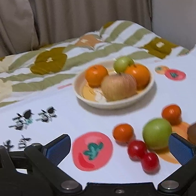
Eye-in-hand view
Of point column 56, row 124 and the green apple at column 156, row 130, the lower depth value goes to the green apple at column 156, row 130.
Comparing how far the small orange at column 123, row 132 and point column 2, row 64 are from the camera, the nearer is the small orange at column 123, row 132.
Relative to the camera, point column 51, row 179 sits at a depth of 7 cm.
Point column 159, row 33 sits 139 cm from the camera.
